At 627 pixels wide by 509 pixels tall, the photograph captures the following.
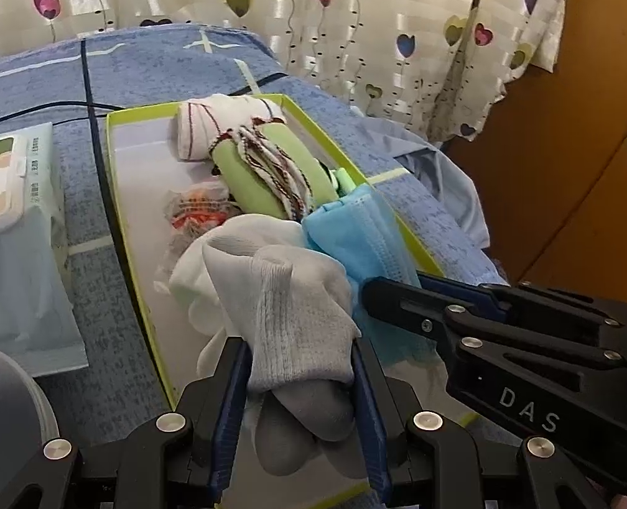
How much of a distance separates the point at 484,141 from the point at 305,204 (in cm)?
84.8

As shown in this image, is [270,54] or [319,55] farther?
[319,55]

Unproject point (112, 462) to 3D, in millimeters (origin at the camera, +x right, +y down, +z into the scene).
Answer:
(-42, 44, 64)

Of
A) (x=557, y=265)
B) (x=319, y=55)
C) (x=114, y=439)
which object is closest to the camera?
(x=114, y=439)

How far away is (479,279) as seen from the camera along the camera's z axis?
259 millimetres

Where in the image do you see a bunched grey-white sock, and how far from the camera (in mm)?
(290,320), 104 mm

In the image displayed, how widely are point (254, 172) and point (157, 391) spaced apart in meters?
0.12

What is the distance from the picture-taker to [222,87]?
1.143 ft

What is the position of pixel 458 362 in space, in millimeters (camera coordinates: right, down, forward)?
(45, 33, 108)

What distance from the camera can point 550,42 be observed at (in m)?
0.63

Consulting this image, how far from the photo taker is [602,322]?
12.2 cm

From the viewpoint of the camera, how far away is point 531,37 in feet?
2.06

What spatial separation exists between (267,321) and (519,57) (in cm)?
85.4

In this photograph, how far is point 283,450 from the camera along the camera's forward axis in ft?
0.33

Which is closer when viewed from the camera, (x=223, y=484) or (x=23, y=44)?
(x=223, y=484)

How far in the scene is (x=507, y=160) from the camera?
0.84 meters

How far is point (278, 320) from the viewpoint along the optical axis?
4.06 inches

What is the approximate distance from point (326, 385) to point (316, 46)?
2.116 feet
